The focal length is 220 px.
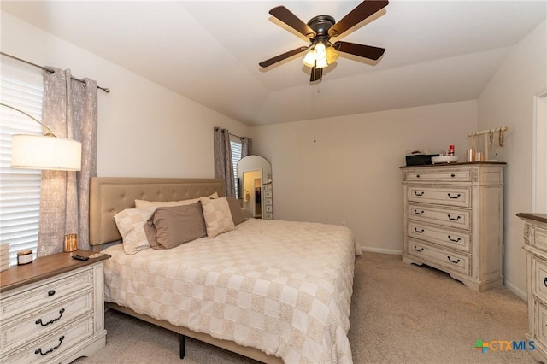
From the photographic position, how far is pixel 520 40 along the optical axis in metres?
2.35

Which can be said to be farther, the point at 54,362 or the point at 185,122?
the point at 185,122

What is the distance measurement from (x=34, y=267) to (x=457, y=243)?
13.2ft

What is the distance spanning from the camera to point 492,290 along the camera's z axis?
2500 millimetres

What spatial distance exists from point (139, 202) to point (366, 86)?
3.41 meters

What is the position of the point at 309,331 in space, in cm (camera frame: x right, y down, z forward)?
(19, 77, 114)

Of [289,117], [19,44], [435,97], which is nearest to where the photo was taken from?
[19,44]

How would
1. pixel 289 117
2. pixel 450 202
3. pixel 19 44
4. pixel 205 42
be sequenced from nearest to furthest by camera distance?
pixel 19 44 → pixel 205 42 → pixel 450 202 → pixel 289 117

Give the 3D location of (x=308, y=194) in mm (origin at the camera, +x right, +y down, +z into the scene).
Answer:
(714, 250, 4430)

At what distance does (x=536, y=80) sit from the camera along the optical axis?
214 cm

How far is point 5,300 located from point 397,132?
4664 mm

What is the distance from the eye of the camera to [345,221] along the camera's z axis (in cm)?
414

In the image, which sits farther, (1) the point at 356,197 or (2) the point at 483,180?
(1) the point at 356,197

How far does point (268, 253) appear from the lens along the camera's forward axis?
5.94 feet

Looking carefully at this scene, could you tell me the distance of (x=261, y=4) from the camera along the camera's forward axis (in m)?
1.87

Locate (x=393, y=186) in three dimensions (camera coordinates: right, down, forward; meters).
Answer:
(2.08, 0.08, 3.81)

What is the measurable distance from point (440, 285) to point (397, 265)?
658 millimetres

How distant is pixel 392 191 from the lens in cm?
381

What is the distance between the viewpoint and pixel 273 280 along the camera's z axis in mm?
1328

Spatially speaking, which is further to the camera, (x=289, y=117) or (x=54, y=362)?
(x=289, y=117)

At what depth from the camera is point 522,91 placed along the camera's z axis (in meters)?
2.32

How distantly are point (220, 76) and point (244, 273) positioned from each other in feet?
8.29

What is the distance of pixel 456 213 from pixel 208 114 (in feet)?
12.2
